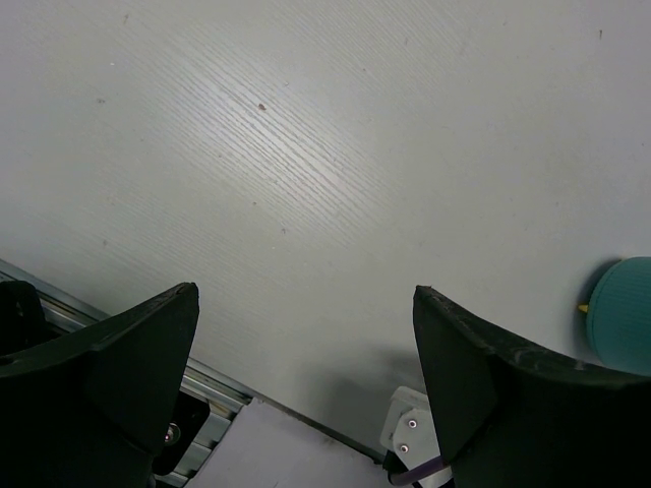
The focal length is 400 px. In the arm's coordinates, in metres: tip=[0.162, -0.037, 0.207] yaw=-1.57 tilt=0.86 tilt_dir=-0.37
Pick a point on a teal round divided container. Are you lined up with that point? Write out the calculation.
Teal round divided container: at (617, 317)
Where the gripper would land, going straight down: (220, 246)
Offset right in the image ≈ 0.420 m
Offset up in the image ≈ -0.089 m
Image right, in the arm's axes = (cos(yaw), sin(yaw)) = (cos(-1.57), sin(-1.57)) = (0.001, -1.000)
Image up, in the arm's axes = (-sin(yaw), cos(yaw)) = (1.000, 0.001)
Move = offset right × image right + offset up × image up = 0.420 × (0.001, -1.000) + (-0.089) × (1.000, 0.001) = (-0.089, -0.420) m
New position = tip + move = (0.162, -0.037) + (-0.089, -0.420) = (0.073, -0.457) m
Length of the move = √((-0.089)² + (-0.420)²) = 0.429 m
Lined up (within 0.02 m)? 0.429 ≥ 0.02, so no
